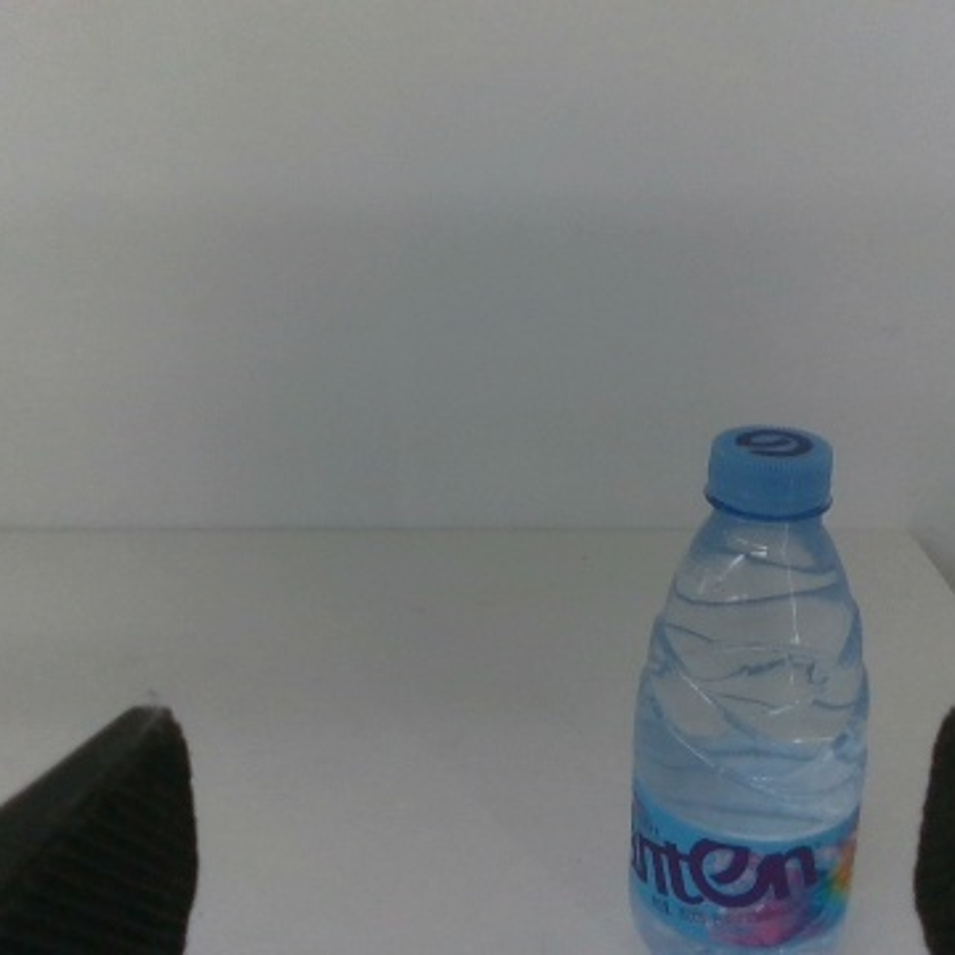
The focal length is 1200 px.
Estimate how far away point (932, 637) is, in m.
0.546
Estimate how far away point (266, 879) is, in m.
0.399
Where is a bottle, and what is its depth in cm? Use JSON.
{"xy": [752, 688], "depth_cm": 30.6}
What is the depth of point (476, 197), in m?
0.581
